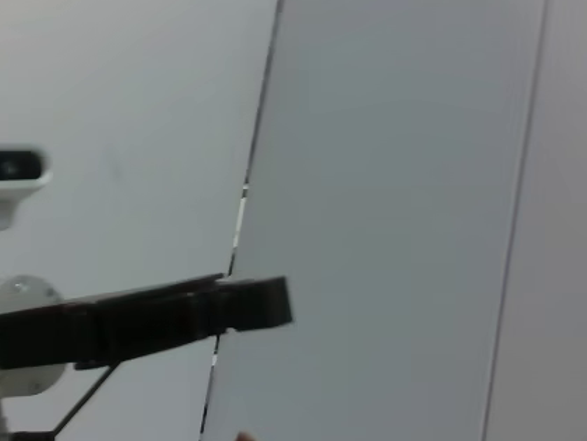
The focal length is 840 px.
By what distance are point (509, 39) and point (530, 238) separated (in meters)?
0.174

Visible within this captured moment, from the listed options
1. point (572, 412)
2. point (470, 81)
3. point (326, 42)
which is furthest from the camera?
point (326, 42)

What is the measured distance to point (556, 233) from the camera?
649mm

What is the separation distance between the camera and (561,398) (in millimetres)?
619

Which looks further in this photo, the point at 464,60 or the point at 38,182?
the point at 464,60

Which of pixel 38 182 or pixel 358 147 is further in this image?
pixel 358 147

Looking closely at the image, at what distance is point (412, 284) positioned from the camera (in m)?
0.753

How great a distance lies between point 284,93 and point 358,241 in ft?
0.759

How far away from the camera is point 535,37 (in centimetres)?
70.1

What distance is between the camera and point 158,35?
93.0 cm

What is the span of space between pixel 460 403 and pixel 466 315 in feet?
0.232

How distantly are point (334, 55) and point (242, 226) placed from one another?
222mm

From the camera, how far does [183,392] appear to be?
0.952m

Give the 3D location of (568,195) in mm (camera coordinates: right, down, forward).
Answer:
(204, -19, 648)

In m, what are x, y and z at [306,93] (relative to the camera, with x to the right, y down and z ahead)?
(0.014, -0.140, 0.931)

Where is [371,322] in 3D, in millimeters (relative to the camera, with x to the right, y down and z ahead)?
(71, 94, 784)

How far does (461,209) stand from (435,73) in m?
0.137

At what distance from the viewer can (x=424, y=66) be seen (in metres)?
0.797

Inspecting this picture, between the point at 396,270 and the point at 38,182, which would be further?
the point at 396,270

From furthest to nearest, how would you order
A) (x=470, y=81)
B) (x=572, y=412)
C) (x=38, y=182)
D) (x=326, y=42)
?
1. (x=326, y=42)
2. (x=470, y=81)
3. (x=572, y=412)
4. (x=38, y=182)

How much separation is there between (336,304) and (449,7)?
0.970ft

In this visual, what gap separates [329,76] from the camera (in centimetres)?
90.5

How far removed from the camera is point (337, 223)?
2.786ft
